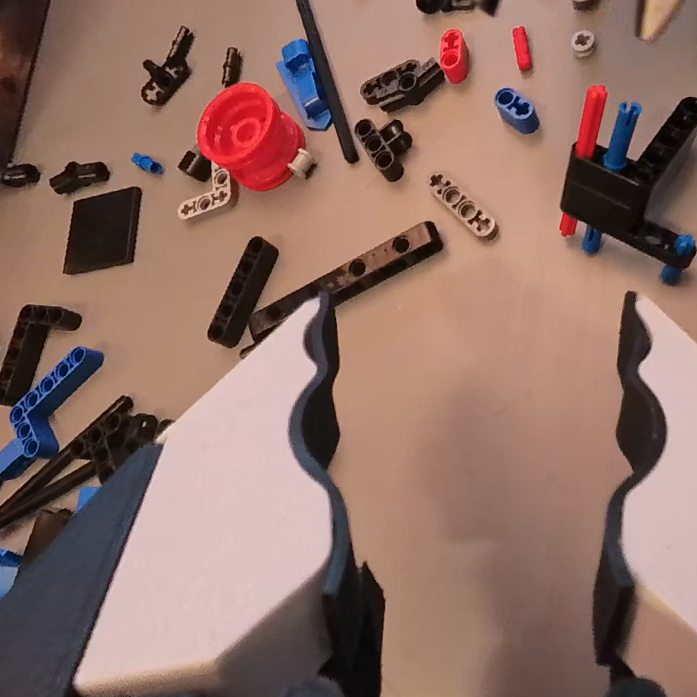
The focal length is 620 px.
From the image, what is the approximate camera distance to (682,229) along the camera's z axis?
0.16m

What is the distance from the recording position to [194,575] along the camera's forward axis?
2.98 inches

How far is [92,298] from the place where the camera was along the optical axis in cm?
26.7

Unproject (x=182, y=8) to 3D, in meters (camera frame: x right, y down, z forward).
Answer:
(-0.065, -0.145, 0.290)

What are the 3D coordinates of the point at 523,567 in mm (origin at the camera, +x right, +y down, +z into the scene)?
(48, 59, 156)

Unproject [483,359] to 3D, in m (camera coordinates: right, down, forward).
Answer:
(0.042, 0.004, 0.178)

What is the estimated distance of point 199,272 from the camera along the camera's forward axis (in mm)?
243

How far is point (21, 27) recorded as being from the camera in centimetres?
32.4

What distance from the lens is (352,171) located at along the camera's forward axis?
221 millimetres

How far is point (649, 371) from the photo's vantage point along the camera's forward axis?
0.10 m

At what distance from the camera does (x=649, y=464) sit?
3.34 inches

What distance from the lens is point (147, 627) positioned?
0.233 feet
